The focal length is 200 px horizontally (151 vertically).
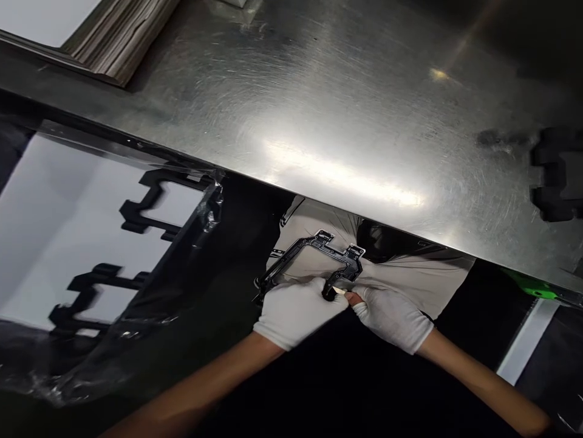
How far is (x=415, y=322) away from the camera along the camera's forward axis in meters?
0.229

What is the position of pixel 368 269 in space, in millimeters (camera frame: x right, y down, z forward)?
(151, 137, 378)

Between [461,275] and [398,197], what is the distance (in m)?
0.324

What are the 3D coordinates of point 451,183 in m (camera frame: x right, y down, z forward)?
(0.219, -0.067, 0.223)

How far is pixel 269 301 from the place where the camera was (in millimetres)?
330

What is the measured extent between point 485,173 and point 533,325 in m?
0.796

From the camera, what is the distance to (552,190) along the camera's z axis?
184 millimetres

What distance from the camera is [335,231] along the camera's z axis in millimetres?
383

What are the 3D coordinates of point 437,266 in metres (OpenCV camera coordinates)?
(0.298, 0.135, 0.346)

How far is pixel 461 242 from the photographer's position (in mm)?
228

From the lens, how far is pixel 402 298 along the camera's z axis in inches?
10.75

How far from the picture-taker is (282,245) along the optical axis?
43.6 cm

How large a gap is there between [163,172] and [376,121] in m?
0.424

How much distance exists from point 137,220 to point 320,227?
36.6 cm

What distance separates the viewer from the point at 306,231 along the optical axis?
38.5 cm

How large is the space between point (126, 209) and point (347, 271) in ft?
1.494

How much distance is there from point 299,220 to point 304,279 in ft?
0.483

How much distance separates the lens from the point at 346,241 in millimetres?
400
